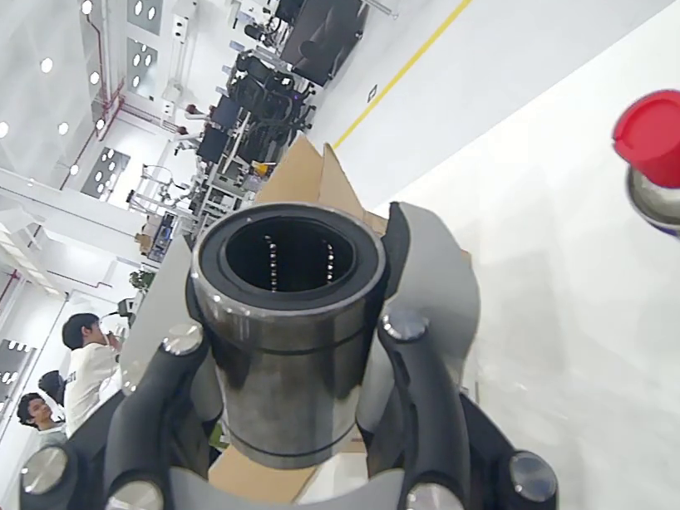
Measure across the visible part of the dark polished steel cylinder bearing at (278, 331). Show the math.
True size ~ 7.7 cm
Endpoints: (258, 462), (299, 204)
Apparent size = sqrt((299 - 258)**2 + (462 - 204)**2) = 261 px
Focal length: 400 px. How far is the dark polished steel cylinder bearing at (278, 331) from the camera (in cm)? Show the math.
Depth = focal length * true size / apparent size = 400 * 7.7 / 261 = 11.8 cm
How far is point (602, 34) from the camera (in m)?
1.27
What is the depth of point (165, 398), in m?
0.08
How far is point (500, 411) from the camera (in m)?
0.39
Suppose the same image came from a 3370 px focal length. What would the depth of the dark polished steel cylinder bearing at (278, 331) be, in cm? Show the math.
Depth = focal length * true size / apparent size = 3370 * 7.7 / 261 = 99.4 cm
